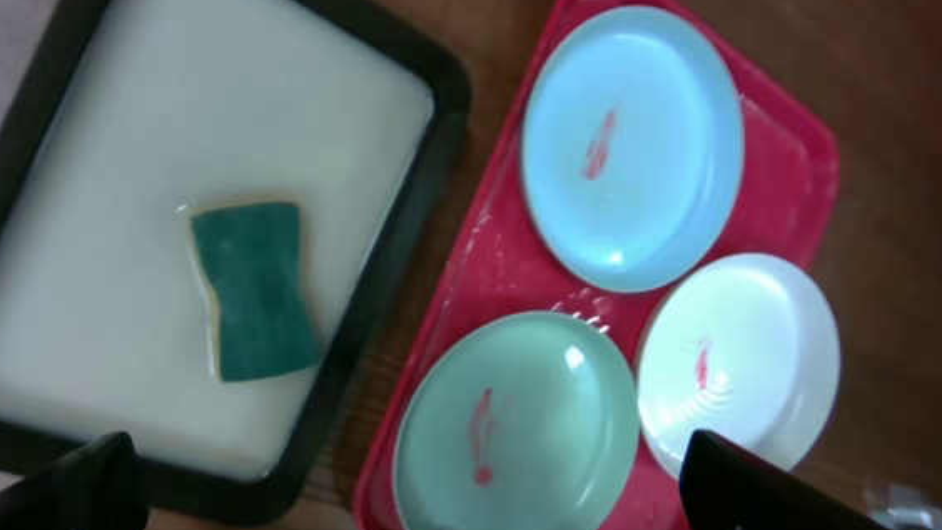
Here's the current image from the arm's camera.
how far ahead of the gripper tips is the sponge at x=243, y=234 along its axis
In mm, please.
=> About 190 millimetres
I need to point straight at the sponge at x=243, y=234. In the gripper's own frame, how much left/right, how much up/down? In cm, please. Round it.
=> 9 centimetres left and 4 centimetres down
